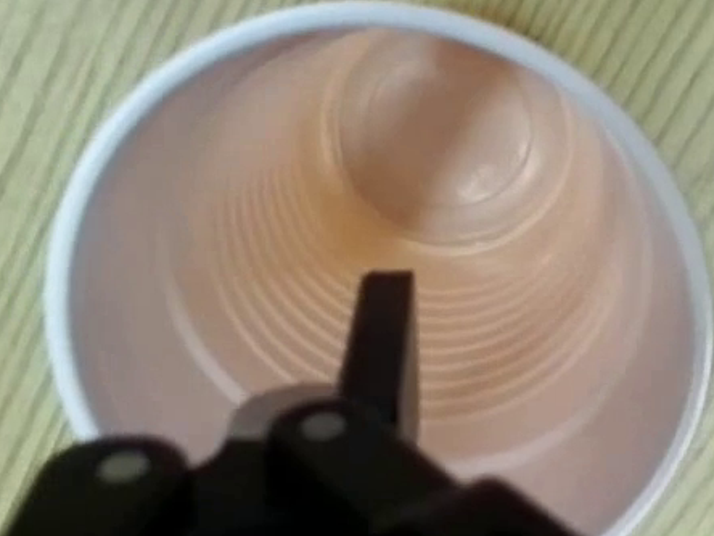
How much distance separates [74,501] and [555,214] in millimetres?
176

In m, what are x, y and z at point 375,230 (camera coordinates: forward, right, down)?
(0.282, 0.005, -0.009)

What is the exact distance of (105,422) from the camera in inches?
6.88

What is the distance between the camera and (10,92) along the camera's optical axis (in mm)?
290

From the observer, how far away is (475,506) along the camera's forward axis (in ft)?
0.322

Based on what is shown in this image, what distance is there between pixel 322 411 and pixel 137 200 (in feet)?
0.240

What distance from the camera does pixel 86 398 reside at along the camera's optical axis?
173 millimetres

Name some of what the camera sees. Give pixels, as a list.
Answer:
- orange cup (536, 301)

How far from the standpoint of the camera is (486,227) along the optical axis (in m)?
0.278

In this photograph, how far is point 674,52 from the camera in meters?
0.259

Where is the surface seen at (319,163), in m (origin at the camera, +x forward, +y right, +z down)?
(0.271, -0.008, -0.024)

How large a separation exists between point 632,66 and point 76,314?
0.145 m

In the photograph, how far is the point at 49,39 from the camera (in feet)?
0.931

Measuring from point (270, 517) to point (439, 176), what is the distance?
170 millimetres

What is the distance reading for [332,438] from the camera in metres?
0.118
